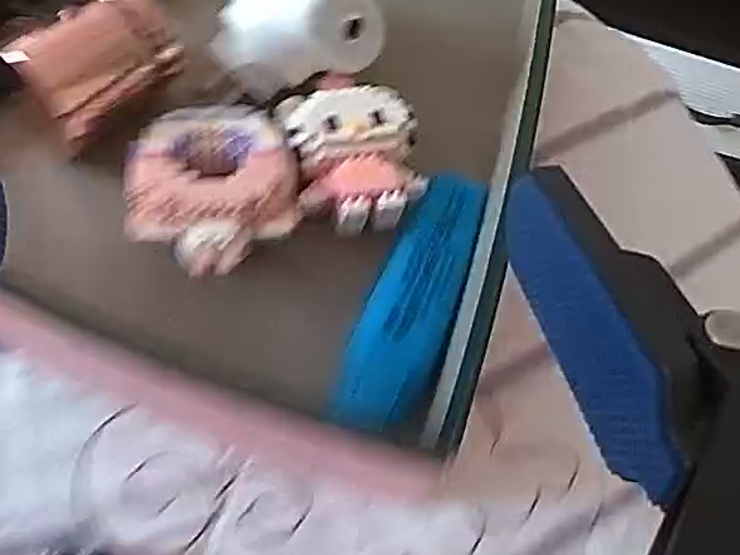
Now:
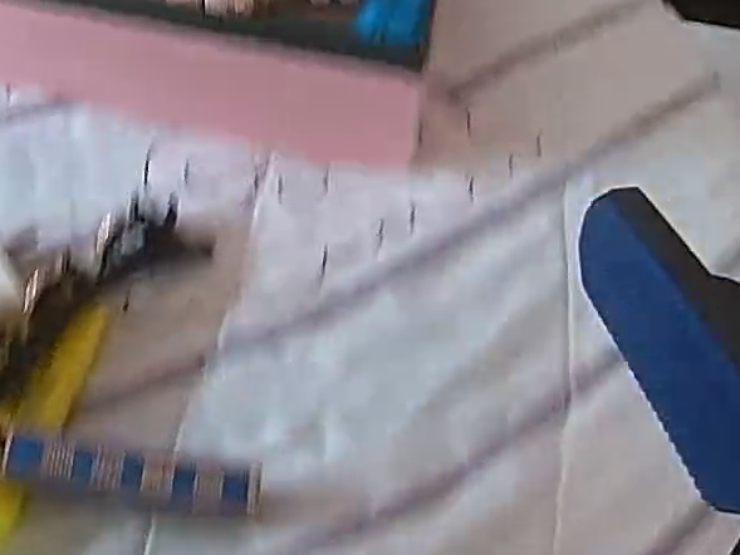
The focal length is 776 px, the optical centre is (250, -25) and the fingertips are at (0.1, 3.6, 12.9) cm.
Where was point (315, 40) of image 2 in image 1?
[300, 404]
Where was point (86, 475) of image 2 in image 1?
out of view
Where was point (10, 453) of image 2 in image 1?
out of view
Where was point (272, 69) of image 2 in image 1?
[241, 424]
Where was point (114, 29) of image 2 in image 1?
[42, 330]
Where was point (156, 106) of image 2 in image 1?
[103, 385]
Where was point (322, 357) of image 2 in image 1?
out of view
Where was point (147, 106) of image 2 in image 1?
[92, 381]
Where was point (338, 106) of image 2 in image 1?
[327, 458]
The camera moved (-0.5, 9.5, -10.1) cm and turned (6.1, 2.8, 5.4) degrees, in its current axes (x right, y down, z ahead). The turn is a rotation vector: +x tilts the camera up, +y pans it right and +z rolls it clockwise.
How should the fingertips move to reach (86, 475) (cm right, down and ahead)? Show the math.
Match in image 1: out of view, so can't triangulate
Estimated depth ~ 15.6 cm
Right of the camera ~ -4.0 cm
Down from the camera ~ 12.1 cm
Offset = (right, down, depth) - fingertips = (-4.0, 12.1, 15.6) - (0.1, 3.6, 12.9) = (-4.1, 8.5, 2.7) cm
Between the fingers? no
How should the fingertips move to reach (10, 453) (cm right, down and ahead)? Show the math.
Match in image 1: out of view, so can't triangulate
Estimated depth ~ 15.6 cm
Right of the camera ~ -5.8 cm
Down from the camera ~ 11.7 cm
Offset = (right, down, depth) - fingertips = (-5.8, 11.7, 15.6) - (0.1, 3.6, 12.9) = (-5.9, 8.1, 2.7) cm
Between the fingers? no
